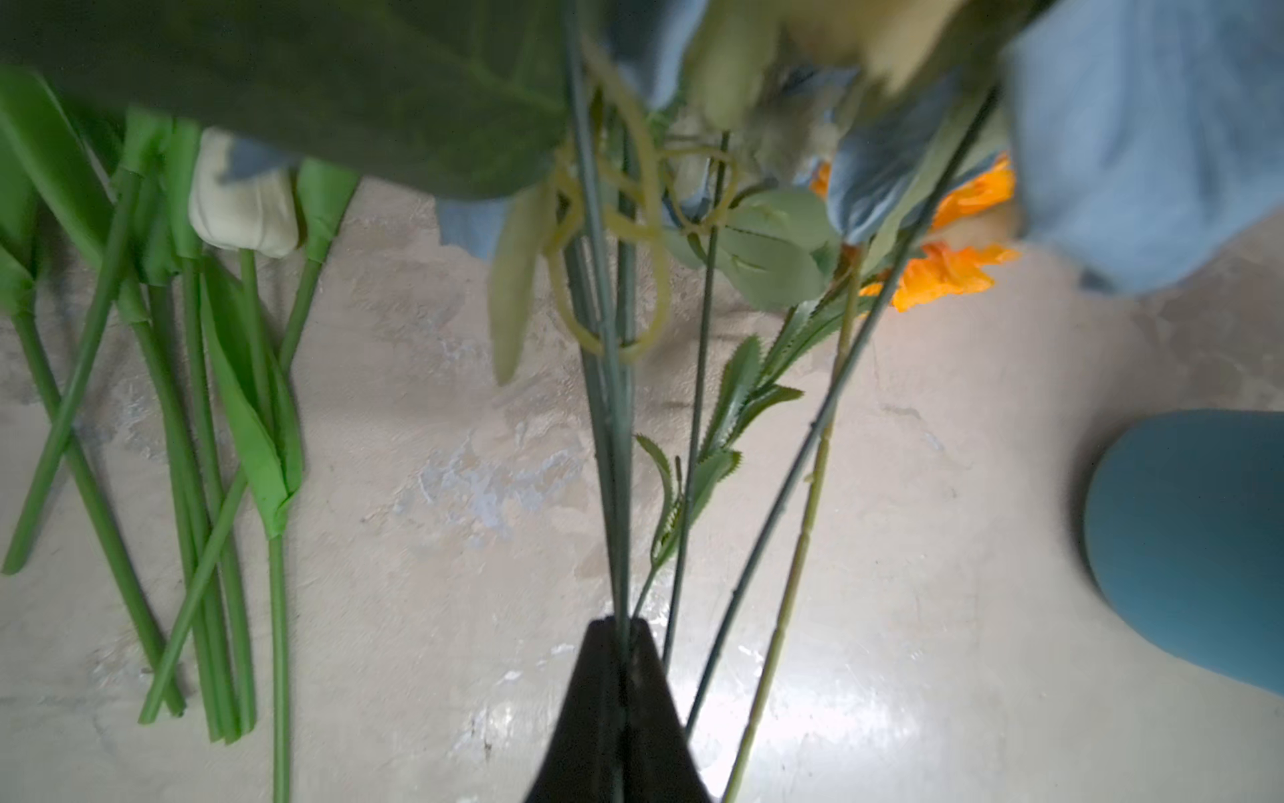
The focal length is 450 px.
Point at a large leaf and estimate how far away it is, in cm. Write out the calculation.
Pixel: (269, 450)
Endpoints: (214, 262), (288, 504)
Span in the image = √((288 - 214)² + (504 - 262)²) = 253 px
Actual span ≈ 9.6 cm
Distance from the camera = focal length × actual span / span in the image = 450 × 9.6 / 253 = 17.1 cm
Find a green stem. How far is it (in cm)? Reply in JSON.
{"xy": [118, 241], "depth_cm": 16.5}
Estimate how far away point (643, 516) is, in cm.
19.2
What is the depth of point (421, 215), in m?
0.195
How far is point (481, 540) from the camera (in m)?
0.189
